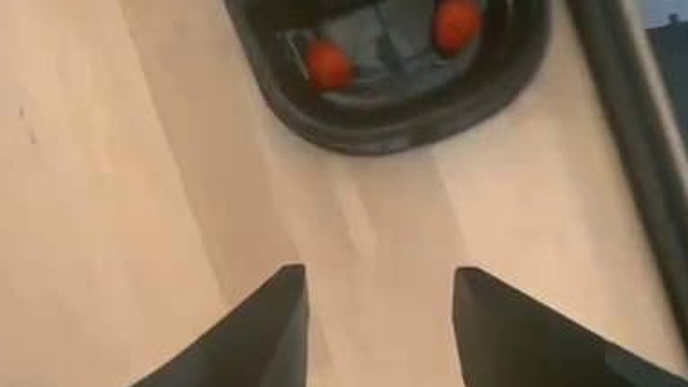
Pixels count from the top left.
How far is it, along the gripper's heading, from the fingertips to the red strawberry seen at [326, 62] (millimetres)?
It's 219 millimetres.
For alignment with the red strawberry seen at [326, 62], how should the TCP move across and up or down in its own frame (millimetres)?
It's 7 millimetres left and 20 millimetres up.
